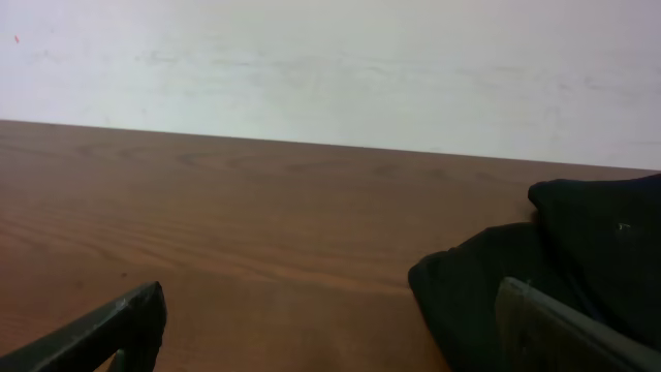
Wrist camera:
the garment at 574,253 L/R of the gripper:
right
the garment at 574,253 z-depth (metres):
0.329
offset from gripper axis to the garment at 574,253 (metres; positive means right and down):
[0.244, 0.128]
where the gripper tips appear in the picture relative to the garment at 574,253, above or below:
below
